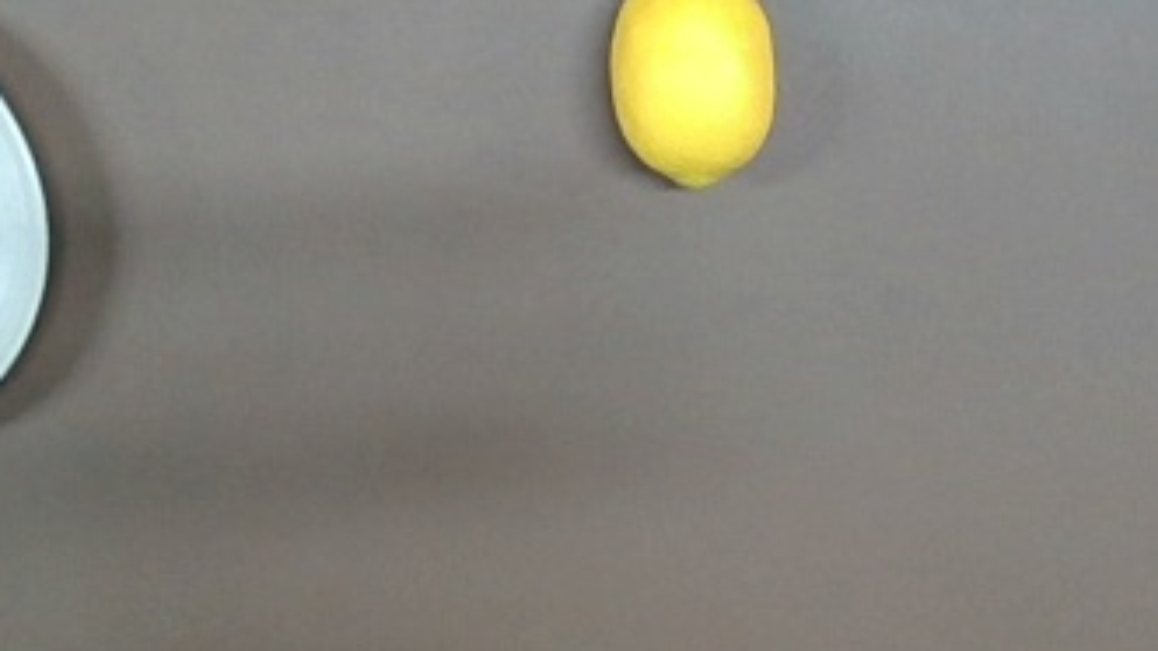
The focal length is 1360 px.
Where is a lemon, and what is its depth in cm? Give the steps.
Pixel: (690, 43)
Edges: (610, 72), (770, 60)
Span in pixels = sqrt((770 - 610)^2 + (72 - 60)^2) = 160 px
Physical span ≈ 6.1 cm
Distance = focal length * physical span / span in pixels = 1360 * 6.1 / 160 = 51.9 cm
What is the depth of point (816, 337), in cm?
58.1
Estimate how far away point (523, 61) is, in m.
0.552
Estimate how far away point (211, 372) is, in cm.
58.1
